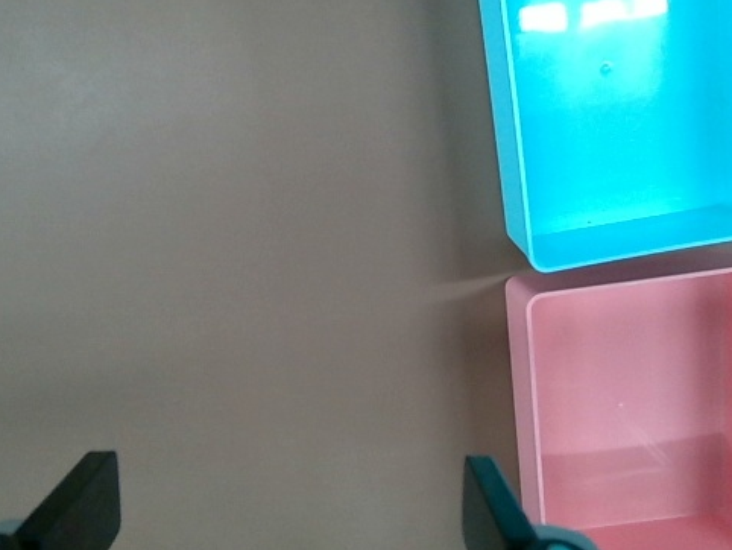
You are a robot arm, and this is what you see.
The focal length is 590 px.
Find the distance between the surface at column 672, row 201 and the camera. Reply in plain English. In this image, the depth of the surface at column 672, row 201 is roughly 59.6cm.
Work out how far the surface at column 495, row 96 is from the camera's viewpoint. Reply in plain English. The photo places the surface at column 495, row 96 at a depth of 54.0cm.
What is the distance between the surface at column 479, row 227 and the surface at column 579, row 426, measured point to point? Reply in plain English. The actual distance between the surface at column 479, row 227 and the surface at column 579, row 426 is close to 24.7cm.
Is distance camera to the surface at column 644, row 146 smaller than 30cm? Reply YES or NO. NO
